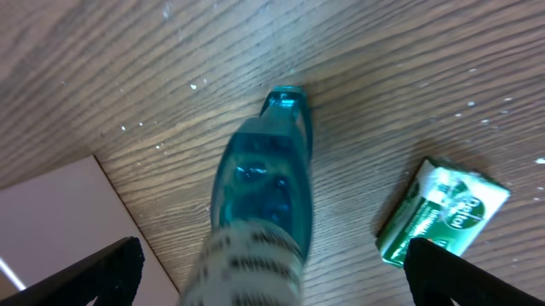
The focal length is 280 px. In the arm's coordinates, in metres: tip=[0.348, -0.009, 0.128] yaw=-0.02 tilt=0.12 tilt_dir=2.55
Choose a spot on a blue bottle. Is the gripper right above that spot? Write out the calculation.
Blue bottle: at (261, 194)
Spot straight below the gripper: (288, 135)
Offset right in the image: about -0.002 m
Offset up in the image: about 0.023 m, after correcting for the viewing angle (in raw pixels, the point is below the landing spot)
Image right, in the arm's axes = (cos(yaw), sin(yaw)) = (cos(-0.02), sin(-0.02)) = (1.000, -0.020)
Image up, in the arm's axes = (-sin(yaw), cos(yaw)) = (0.020, 1.000)
Move = offset right * image right + offset up * image up = -0.002 * (1.000, -0.020) + 0.023 * (0.020, 1.000) = (-0.002, 0.023) m
Goal = tip + move = (0.348, -0.009) + (-0.002, 0.023) = (0.346, 0.014) m
Length of the move = sqrt((-0.002)^2 + 0.023^2) = 0.023 m
Lined up (within 0.02 m)? 0.023 >= 0.02, so no
